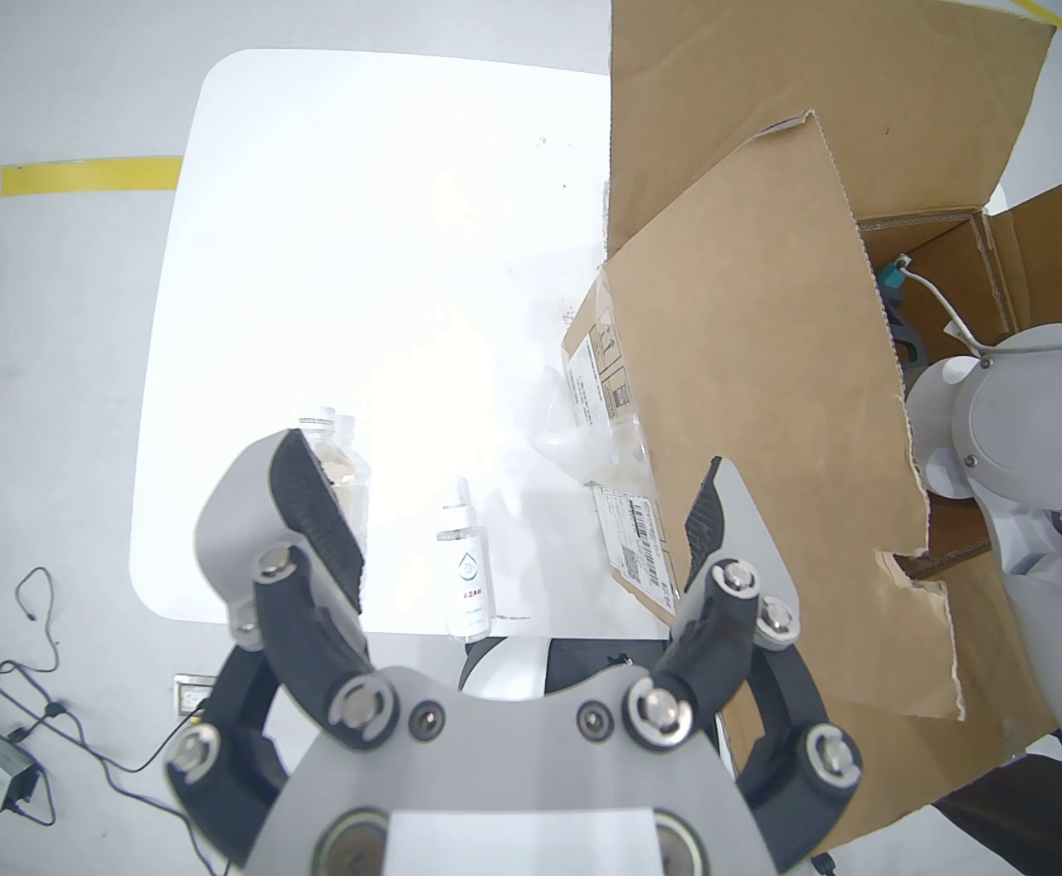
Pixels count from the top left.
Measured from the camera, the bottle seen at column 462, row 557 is 33.6 centimeters away.
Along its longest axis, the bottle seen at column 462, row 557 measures 13.9 centimeters.
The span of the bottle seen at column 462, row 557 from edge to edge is 4.1 centimeters.
